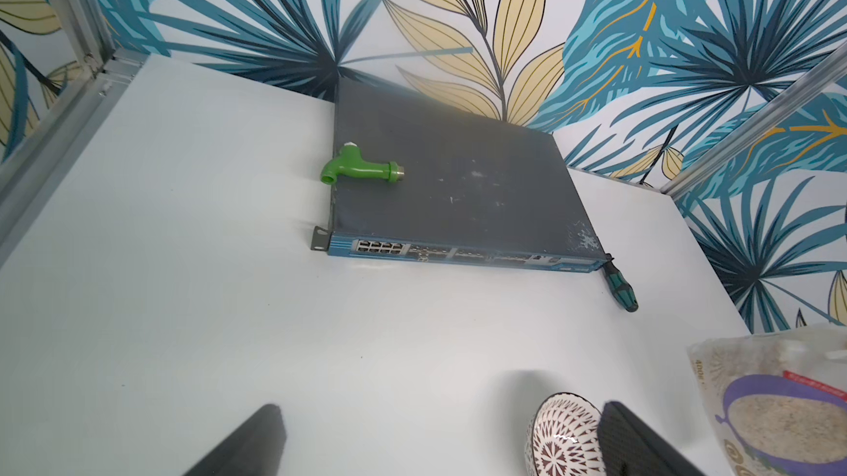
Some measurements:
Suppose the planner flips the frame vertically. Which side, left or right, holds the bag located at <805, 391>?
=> right
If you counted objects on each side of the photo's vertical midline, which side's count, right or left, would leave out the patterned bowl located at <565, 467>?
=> left
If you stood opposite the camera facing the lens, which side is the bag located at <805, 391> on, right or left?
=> left
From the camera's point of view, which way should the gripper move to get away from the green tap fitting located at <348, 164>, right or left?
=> right
